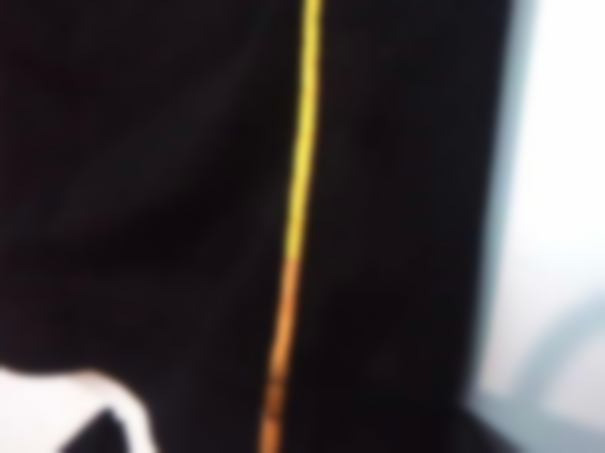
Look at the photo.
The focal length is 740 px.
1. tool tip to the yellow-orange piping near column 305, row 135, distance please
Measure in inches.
1.6 in
